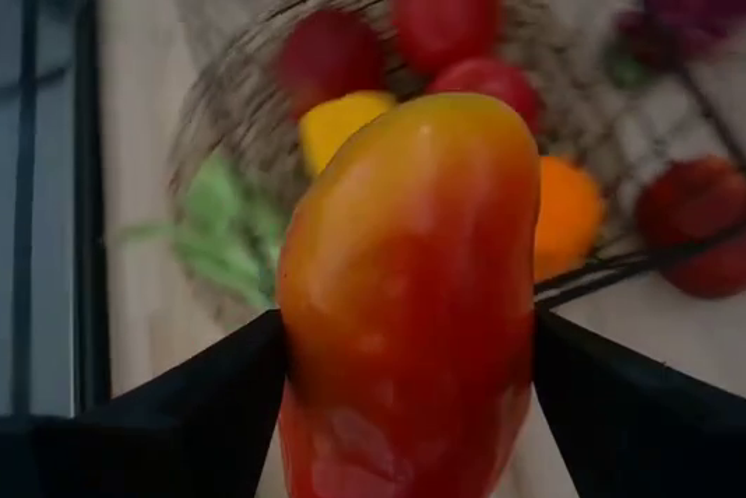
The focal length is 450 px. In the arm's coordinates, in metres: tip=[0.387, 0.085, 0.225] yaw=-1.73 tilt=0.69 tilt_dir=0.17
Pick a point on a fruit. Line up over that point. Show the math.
Fruit: at (410, 293)
Going straight down, the gripper lands at: (415, 335)
Error right in the image ≈ 0.004 m
Error up in the image ≈ 0.005 m
Image right, in the arm's axes = (cos(yaw), sin(yaw)) = (cos(-1.73), sin(-1.73)) = (-0.159, -0.987)
Image up, in the arm's axes = (-sin(yaw), cos(yaw)) = (0.987, -0.159)
Move = error right × image right + error up × image up = 0.004 × (-0.159, -0.987) + 0.005 × (0.987, -0.159) = (0.004, -0.005) m
Target = tip + move = (0.387, 0.085) + (0.004, -0.005) = (0.391, 0.080) m
Distance to move = √(0.004² + (-0.005)²) = 0.006 m
Lined up before the move (within 0.02 m)? 0.006 < 0.02, so yes
